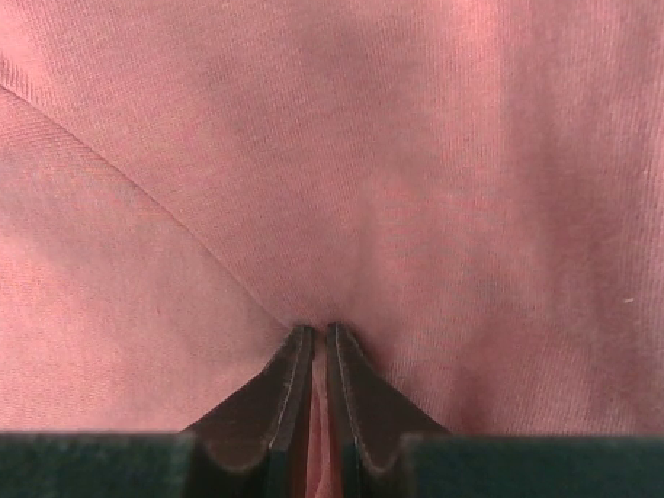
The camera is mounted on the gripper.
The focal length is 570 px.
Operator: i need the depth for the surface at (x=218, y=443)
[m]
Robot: 0.073 m.
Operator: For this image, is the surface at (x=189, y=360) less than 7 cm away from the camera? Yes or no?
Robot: No.
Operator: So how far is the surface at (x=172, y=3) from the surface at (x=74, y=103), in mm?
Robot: 30 mm.
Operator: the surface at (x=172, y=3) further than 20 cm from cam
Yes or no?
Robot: No.
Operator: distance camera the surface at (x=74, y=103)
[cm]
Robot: 12.3 cm.
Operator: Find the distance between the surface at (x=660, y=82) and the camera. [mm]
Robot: 104 mm.
